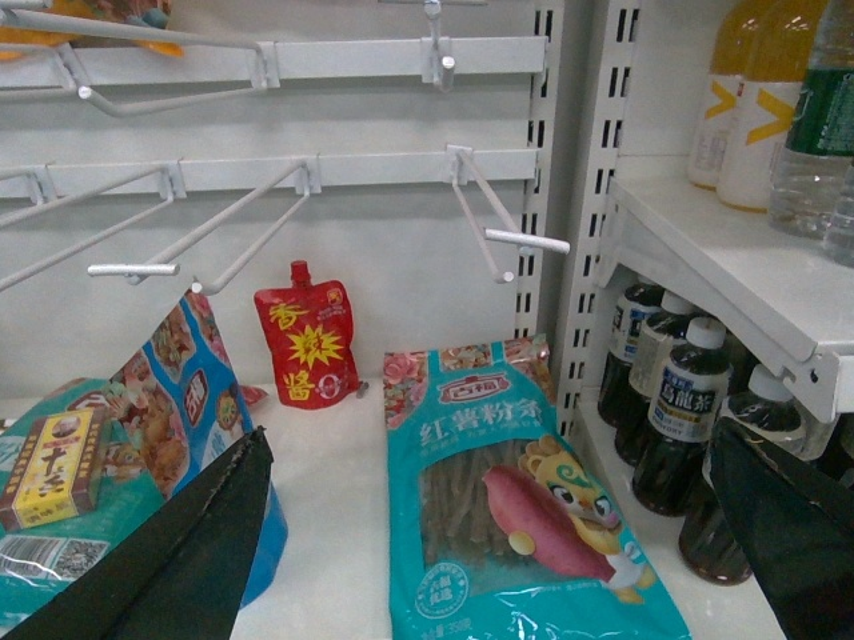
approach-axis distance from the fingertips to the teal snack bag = 8.7 inches
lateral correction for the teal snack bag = Right
